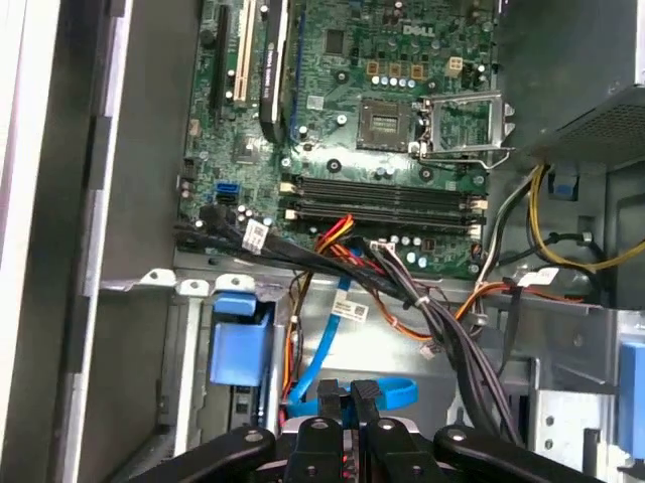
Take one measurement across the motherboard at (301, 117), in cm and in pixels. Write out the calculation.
True span ≈ 24.2 cm
Opposite edges: (192, 103), (497, 144)
Span in the image = √((497 - 192)² + (144 - 103)²) = 308 px
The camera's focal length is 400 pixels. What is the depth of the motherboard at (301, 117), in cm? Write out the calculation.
Distance = focal length · true span / span in the image = 400 · 24.2 / 308 = 31.4 cm
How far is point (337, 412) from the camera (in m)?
0.131
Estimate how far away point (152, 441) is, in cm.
28.8
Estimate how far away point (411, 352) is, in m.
0.330
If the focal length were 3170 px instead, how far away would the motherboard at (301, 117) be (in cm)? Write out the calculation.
Distance = focal length · true span / span in the image = 3170 · 24.2 / 308 = 249.1 cm
